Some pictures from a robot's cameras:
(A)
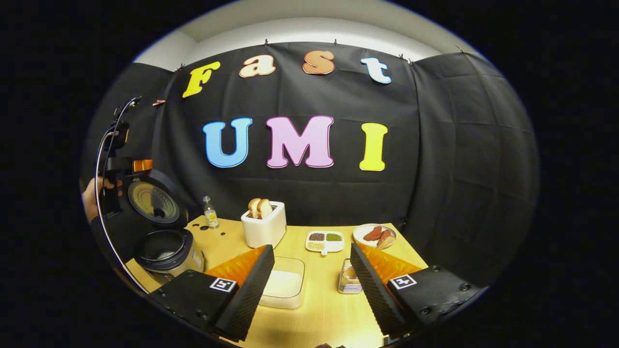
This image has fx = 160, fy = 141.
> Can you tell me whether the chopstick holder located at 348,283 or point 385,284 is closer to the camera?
Point 385,284
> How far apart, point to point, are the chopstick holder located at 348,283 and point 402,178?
33.6 inches
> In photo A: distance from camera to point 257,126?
31.2 inches
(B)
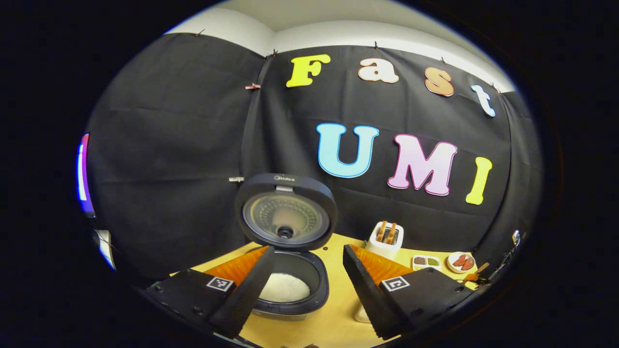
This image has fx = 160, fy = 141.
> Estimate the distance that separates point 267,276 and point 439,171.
32.0 inches
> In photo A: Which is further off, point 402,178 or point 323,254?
Point 402,178
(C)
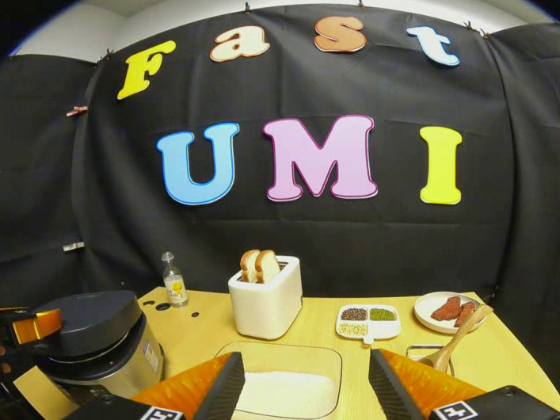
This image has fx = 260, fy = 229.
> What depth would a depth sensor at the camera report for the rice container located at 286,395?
13.1 inches
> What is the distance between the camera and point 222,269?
35.8 inches
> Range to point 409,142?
30.7 inches
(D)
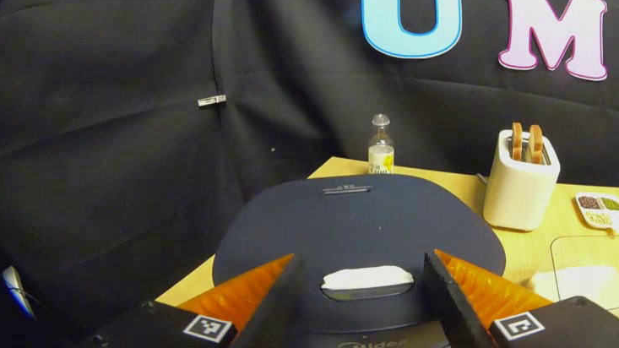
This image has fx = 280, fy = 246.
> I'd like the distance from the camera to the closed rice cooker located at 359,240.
7.3 inches
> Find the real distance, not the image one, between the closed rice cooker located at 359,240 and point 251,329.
4.7 inches
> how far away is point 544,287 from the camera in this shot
9.4 inches
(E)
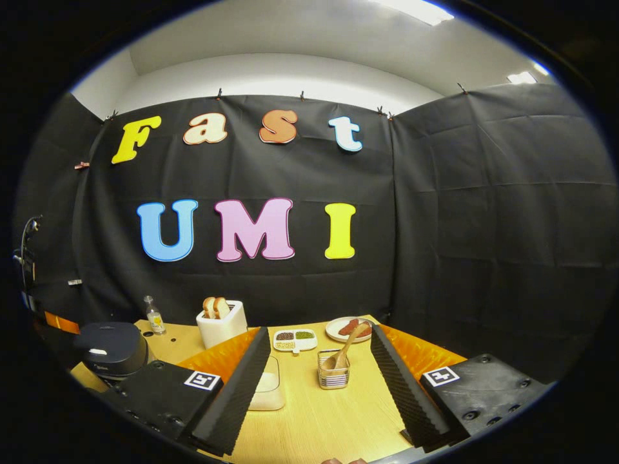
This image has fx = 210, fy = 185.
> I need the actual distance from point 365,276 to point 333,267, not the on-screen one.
8.3 inches
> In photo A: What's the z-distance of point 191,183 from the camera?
33.1 inches
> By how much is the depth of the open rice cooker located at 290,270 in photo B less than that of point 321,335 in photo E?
14.6 inches
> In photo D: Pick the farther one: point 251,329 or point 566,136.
Point 566,136
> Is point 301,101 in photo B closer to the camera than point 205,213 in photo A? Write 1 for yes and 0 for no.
0
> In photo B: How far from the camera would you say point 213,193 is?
30.6 inches
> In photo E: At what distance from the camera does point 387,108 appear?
54.2 inches
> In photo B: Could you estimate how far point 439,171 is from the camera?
22.1 inches
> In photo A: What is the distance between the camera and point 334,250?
21.4 inches
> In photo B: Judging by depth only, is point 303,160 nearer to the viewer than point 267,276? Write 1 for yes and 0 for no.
0
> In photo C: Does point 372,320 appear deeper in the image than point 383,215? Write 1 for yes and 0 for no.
0
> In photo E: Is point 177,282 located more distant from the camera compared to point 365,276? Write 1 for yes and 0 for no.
0
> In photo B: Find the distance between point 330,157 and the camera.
31.3 inches
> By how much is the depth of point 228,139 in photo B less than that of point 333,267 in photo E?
8.7 inches
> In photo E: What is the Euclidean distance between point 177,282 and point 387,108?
79.9 inches
